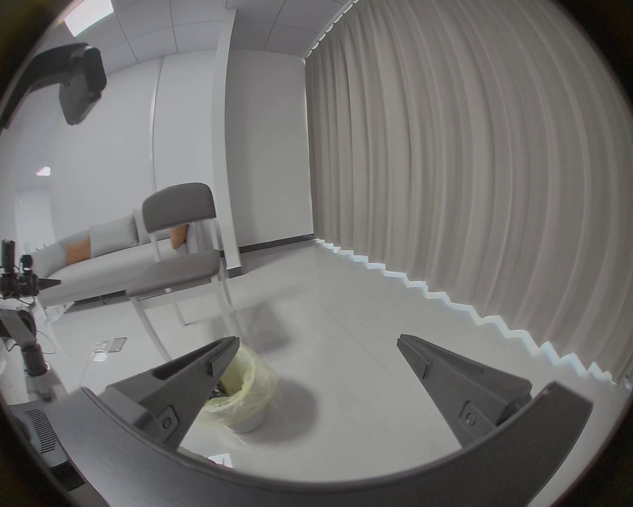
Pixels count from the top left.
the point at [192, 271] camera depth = 21.7 in
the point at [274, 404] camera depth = 18.9 in
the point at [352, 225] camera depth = 70.4 in
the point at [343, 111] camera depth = 56.3 in
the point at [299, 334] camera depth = 32.4 in
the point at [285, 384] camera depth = 22.0 in
